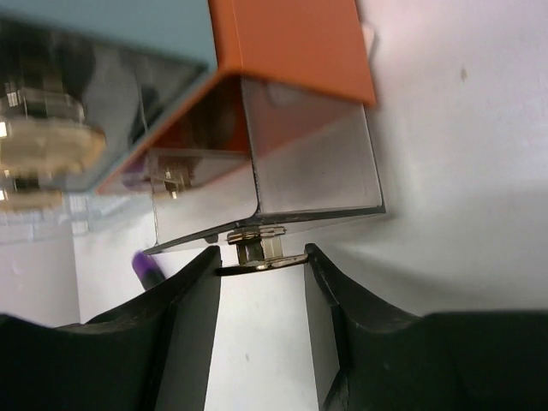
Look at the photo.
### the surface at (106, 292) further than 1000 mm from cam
no

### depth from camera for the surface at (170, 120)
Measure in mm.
Maybe 120 mm.

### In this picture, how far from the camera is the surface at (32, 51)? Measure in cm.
It's roughly 7.3 cm from the lens.

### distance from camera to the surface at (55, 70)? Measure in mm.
Its depth is about 81 mm.

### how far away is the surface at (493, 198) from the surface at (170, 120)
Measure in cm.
roughly 11.3 cm

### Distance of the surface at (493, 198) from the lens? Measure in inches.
About 4.3 in.

